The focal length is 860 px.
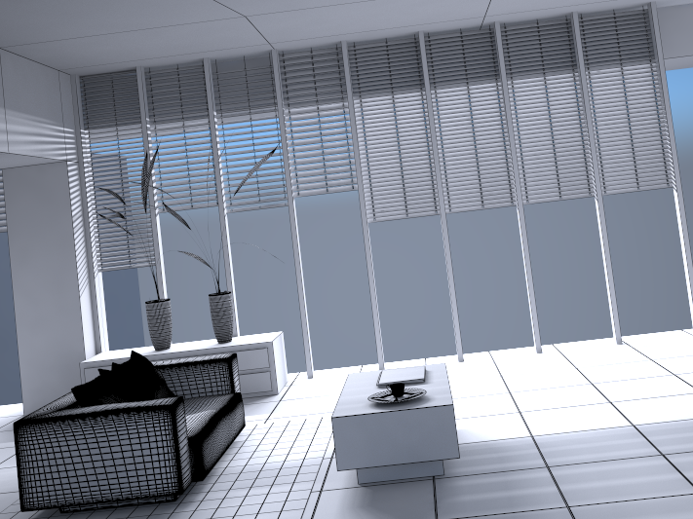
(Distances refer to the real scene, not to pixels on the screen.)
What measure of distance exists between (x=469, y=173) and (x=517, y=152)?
485 mm

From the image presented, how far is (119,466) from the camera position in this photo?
479 cm

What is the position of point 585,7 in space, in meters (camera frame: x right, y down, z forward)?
(2.16, -2.28, 7.50)

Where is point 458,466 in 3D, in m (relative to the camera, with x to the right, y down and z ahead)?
(0.62, 1.13, 4.86)

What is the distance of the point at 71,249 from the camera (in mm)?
7871

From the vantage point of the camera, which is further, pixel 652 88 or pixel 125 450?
pixel 652 88

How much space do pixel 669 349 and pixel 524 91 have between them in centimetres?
260

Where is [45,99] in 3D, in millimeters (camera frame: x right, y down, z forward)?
(-2620, -1392, 7454)

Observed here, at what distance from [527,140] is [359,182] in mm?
1618

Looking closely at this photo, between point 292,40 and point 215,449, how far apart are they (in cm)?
386

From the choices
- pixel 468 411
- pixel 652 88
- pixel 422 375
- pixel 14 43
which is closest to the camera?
pixel 422 375

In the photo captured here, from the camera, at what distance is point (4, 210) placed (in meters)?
8.34

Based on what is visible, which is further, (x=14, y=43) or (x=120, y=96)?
(x=120, y=96)

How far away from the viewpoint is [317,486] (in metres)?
4.85

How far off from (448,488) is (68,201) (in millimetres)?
4794

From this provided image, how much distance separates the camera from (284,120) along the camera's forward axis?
791 cm

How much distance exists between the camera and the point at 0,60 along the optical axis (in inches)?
263

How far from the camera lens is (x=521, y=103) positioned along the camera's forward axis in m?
7.84

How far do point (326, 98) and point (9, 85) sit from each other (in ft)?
9.35

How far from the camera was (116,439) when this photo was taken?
15.7 ft

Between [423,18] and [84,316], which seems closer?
[423,18]

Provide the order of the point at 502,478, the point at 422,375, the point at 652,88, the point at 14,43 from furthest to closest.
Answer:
the point at 652,88, the point at 14,43, the point at 422,375, the point at 502,478

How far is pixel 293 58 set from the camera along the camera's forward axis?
8020 mm
